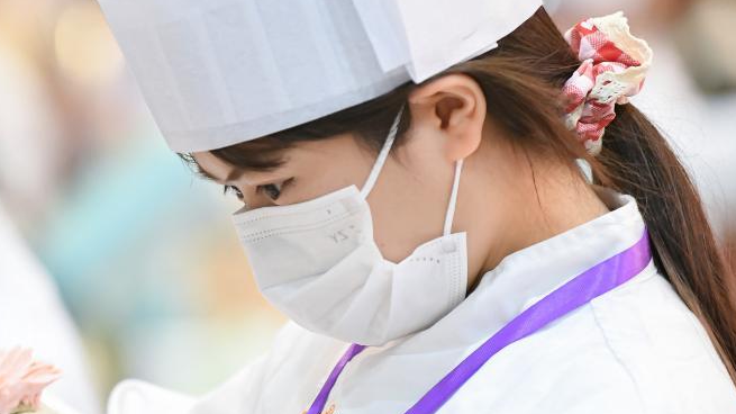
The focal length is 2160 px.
Range to the hair scrunchie seen at column 603, row 74? Give it in cm.
124 centimetres

Please report the distance between the lens and the white face mask seen at column 353, row 264. Give it in cm.
124 centimetres

From this vantage point, how far off is point column 480, row 316? Give it in cm.
124 centimetres

What's the camera depth reading for point column 454, row 378? Give it in cm.
123 centimetres

I'm wondering how far the hair scrunchie seen at column 603, row 74 is from the white face mask seen at column 353, row 264. Give it in cm.
18 centimetres

How far is it from point column 554, row 208 over to point column 674, row 261? Give it in cm.
9 centimetres

Tell me how far into the scene point column 554, row 208 sits, measured from the camera. Give it in cm.
125 centimetres

